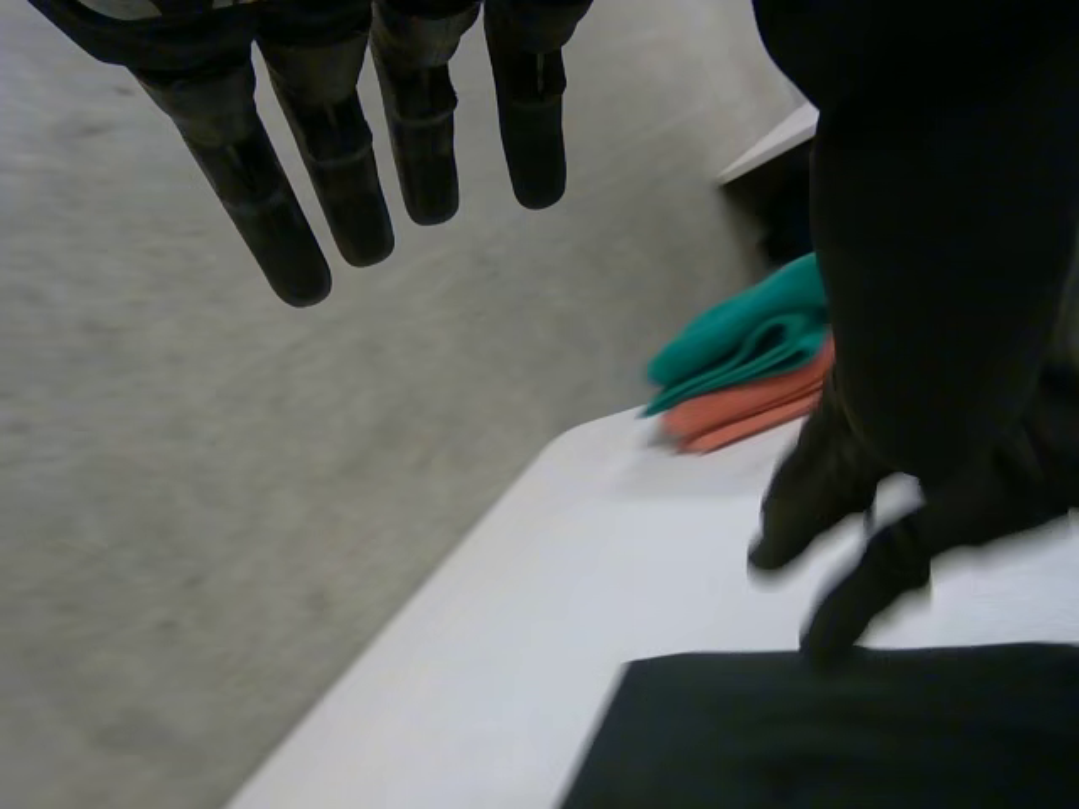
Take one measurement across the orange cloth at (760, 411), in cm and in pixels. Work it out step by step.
True span ≈ 4.5 cm
Edges: (747, 383), (768, 428)
Apparent span = √((768 - 747)² + (428 - 383)²) = 50 px
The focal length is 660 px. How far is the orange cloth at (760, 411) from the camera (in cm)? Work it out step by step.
Depth = focal length · true span / apparent span = 660 · 4.5 / 50 = 59.4 cm
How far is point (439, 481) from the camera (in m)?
0.810
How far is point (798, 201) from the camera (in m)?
1.788
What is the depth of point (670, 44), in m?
1.684
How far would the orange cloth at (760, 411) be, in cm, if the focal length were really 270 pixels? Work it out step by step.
Depth = focal length · true span / apparent span = 270 · 4.5 / 50 = 24.3 cm
